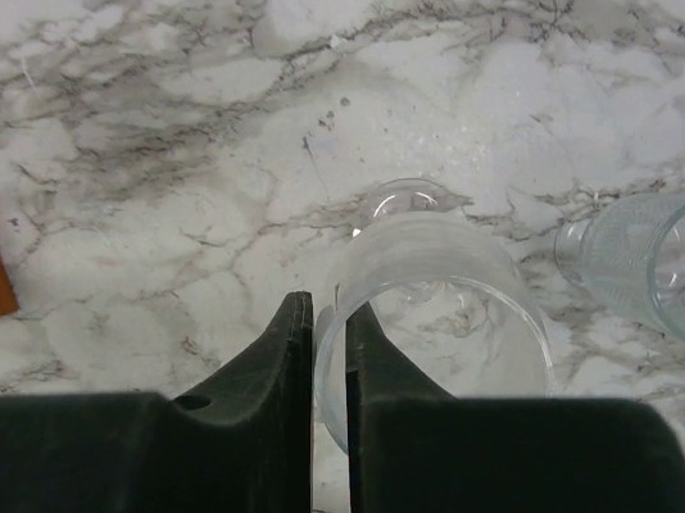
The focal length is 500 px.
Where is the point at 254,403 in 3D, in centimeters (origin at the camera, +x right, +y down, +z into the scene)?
(-1.2, 2.1, 7.2)

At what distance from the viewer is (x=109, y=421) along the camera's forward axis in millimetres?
33

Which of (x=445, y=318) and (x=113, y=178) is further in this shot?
(x=113, y=178)

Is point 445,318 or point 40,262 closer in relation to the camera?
point 445,318

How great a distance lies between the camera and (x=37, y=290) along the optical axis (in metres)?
0.33

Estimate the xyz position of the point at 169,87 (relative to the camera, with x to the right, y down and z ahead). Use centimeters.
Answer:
(-10.8, -10.5, 31.1)

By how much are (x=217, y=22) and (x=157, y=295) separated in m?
0.18

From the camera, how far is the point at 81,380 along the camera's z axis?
1.092 feet

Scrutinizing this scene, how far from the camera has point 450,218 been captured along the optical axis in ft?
1.03

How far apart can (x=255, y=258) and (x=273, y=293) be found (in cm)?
2.5

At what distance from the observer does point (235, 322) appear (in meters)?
0.33

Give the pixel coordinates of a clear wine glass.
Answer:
(438,296)

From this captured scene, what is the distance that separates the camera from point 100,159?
0.32 m

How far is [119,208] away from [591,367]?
1.056 feet

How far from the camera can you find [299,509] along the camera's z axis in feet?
0.31

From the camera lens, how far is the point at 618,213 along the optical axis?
0.25 meters

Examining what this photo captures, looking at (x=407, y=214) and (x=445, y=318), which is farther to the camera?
(x=407, y=214)

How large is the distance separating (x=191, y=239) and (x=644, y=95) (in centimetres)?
30.0
